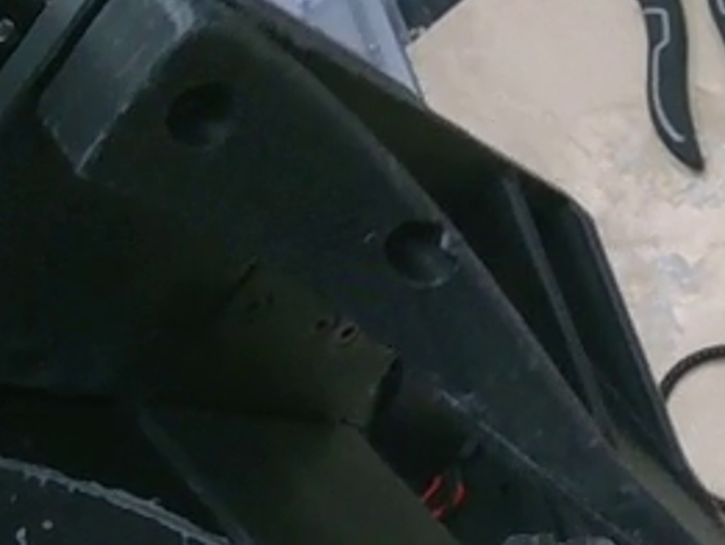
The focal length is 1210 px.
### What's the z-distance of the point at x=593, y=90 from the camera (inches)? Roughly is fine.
22 inches.

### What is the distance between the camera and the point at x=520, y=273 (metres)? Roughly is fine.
0.18 metres.

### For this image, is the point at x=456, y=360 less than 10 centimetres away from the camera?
No.

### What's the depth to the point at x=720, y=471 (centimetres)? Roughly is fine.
44 centimetres.

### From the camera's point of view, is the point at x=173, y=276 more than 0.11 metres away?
Yes.

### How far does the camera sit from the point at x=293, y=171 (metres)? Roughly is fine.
0.14 metres.

